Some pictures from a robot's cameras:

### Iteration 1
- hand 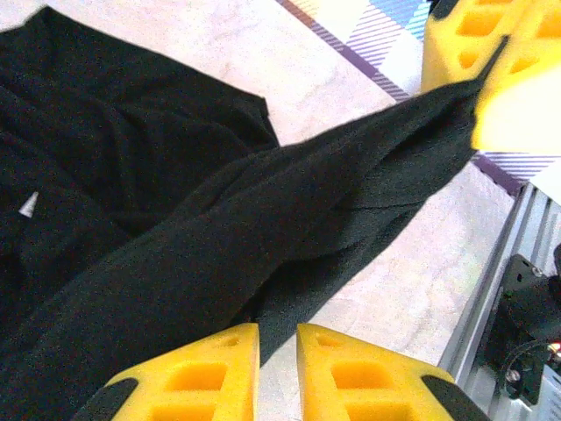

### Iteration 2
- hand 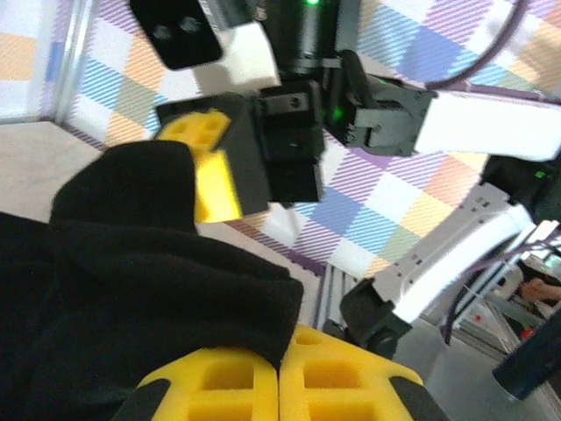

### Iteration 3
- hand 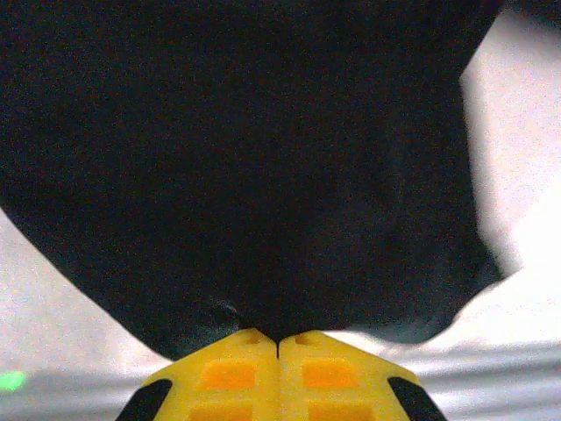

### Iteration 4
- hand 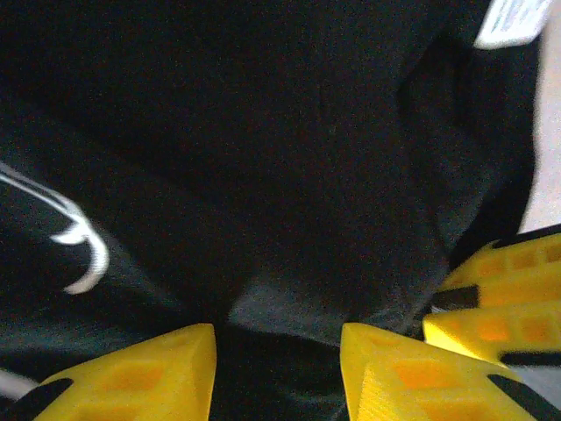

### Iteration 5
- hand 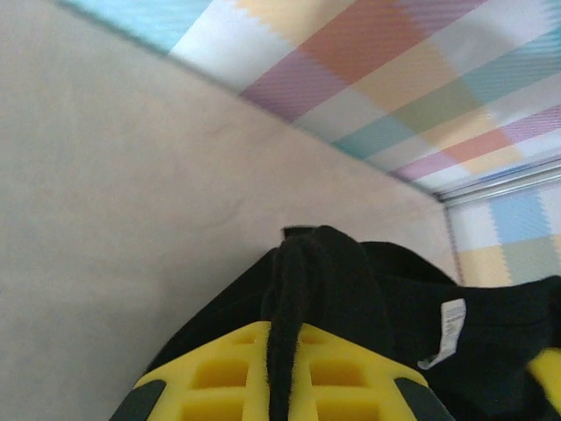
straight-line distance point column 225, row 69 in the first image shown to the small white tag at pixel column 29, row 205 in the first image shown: 33.6 centimetres
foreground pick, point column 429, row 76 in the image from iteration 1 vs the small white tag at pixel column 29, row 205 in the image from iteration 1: point column 429, row 76 in the image from iteration 1
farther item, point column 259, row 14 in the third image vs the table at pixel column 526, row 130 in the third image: the table at pixel column 526, row 130 in the third image
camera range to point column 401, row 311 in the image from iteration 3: 18.2 centimetres
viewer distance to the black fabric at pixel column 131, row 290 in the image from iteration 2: 8.5 centimetres
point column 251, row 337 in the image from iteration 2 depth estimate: 7.5 centimetres
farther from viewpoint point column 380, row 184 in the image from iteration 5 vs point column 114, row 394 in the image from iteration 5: point column 380, row 184 in the image from iteration 5
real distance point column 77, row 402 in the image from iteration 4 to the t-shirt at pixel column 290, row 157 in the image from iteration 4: 7.0 centimetres
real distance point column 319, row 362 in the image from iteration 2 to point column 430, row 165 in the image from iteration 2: 70.6 centimetres
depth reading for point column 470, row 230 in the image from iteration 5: 75.3 centimetres
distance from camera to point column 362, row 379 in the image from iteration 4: 7.3 centimetres
